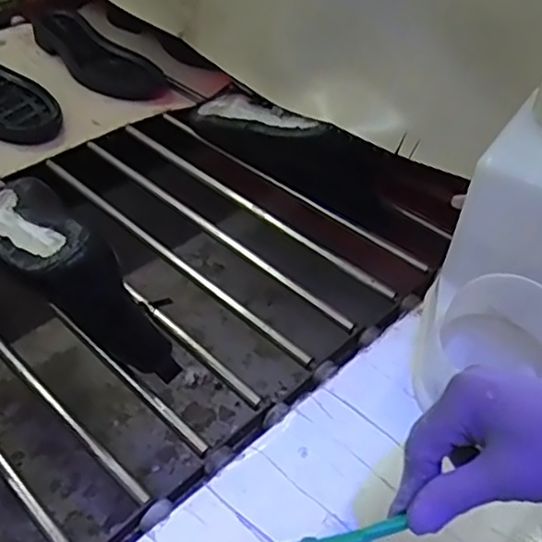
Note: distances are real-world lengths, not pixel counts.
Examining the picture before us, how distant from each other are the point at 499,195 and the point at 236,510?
281 millimetres

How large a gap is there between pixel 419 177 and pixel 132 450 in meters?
0.400

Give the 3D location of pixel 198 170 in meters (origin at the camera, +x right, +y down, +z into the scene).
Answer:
(-0.085, -0.119, 0.740)

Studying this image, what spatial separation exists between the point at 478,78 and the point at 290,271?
0.269m

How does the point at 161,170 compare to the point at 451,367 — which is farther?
the point at 161,170

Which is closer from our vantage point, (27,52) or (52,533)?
(52,533)

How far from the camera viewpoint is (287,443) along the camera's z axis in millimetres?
454

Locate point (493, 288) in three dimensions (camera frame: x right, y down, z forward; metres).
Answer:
(0.159, 0.012, 0.456)

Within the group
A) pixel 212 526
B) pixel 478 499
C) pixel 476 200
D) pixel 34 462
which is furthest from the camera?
pixel 34 462

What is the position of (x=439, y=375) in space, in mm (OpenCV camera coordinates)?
(120, 74, 454)

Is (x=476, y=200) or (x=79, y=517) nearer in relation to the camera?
(x=476, y=200)

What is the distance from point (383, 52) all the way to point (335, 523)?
1.360ft

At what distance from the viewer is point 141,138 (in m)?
0.781

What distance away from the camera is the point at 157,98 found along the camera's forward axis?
0.843 m

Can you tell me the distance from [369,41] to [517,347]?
0.312 meters

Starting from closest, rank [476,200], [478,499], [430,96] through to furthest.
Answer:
[478,499], [476,200], [430,96]

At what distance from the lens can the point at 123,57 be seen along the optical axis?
897 millimetres

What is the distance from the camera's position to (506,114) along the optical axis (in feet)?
1.924

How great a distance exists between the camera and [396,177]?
0.621 metres

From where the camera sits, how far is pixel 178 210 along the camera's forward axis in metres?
0.695

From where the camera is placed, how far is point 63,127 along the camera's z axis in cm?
78.7

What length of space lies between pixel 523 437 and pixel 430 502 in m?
0.064

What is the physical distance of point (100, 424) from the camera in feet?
2.245
